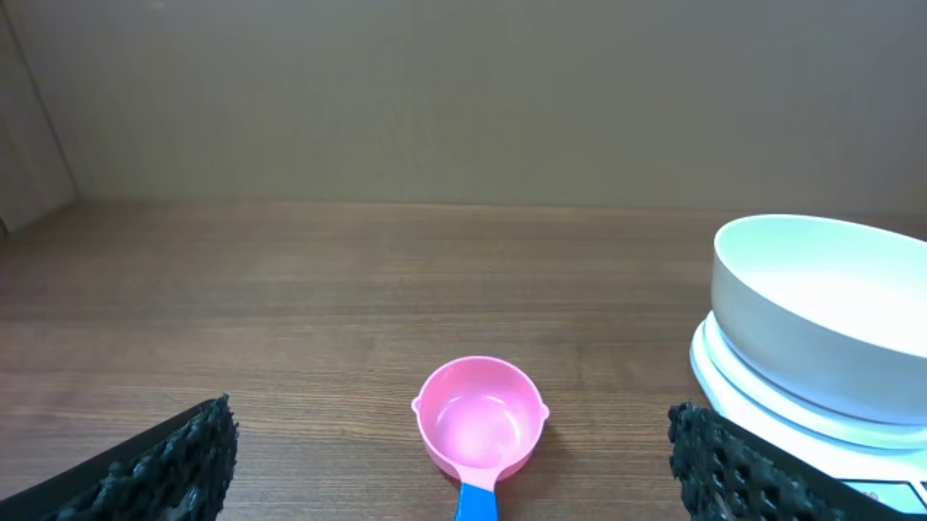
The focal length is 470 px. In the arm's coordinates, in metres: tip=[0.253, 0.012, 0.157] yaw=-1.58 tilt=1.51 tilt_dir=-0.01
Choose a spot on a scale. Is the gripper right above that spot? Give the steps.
Scale: pixel (866, 453)
Where the gripper would land: below the image
Offset right in the image ≈ 0.229 m
Offset up in the image ≈ 0.109 m
Image right, in the arm's axes = (cos(yaw), sin(yaw)) = (cos(-1.58), sin(-1.58)) = (-0.009, -1.000)
Image up, in the arm's axes = (-sin(yaw), cos(yaw)) = (1.000, -0.009)
Move = offset right × image right + offset up × image up = 0.229 × (-0.009, -1.000) + 0.109 × (1.000, -0.009) = (0.107, -0.230) m
New position = tip + move = (0.253, 0.012) + (0.107, -0.230) = (0.360, -0.218) m
Length of the move = √(0.107² + (-0.230)²) = 0.254 m
Lined up (within 0.02 m)? 0.254 ≥ 0.02, so no
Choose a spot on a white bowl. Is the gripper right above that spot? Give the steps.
White bowl: pixel (819, 281)
Where the gripper would land: below the image
Offset right in the image ≈ 0.270 m
Offset up in the image ≈ 0.234 m
Image right, in the arm's axes = (cos(yaw), sin(yaw)) = (cos(-1.58), sin(-1.58)) = (-0.009, -1.000)
Image up, in the arm's axes = (-sin(yaw), cos(yaw)) = (1.000, -0.009)
Move = offset right × image right + offset up × image up = 0.270 × (-0.009, -1.000) + 0.234 × (1.000, -0.009) = (0.232, -0.272) m
New position = tip + move = (0.253, 0.012) + (0.232, -0.272) = (0.485, -0.260) m
Length of the move = √(0.232² + (-0.272)²) = 0.358 m
Lined up (within 0.02 m)? 0.358 ≥ 0.02, so no
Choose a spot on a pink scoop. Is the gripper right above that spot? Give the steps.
Pink scoop: pixel (481, 410)
Where the gripper would land: below the image
Offset right in the image ≈ 0.013 m
Offset up in the image ≈ 0.152 m
Image right, in the arm's axes = (cos(yaw), sin(yaw)) = (cos(-1.58), sin(-1.58)) = (-0.009, -1.000)
Image up, in the arm's axes = (-sin(yaw), cos(yaw)) = (1.000, -0.009)
Move = offset right × image right + offset up × image up = 0.013 × (-0.009, -1.000) + 0.152 × (1.000, -0.009) = (0.152, -0.014) m
New position = tip + move = (0.253, 0.012) + (0.152, -0.014) = (0.405, -0.002) m
Length of the move = √(0.152² + (-0.014)²) = 0.153 m
Lined up (within 0.02 m)? 0.153 ≥ 0.02, so no
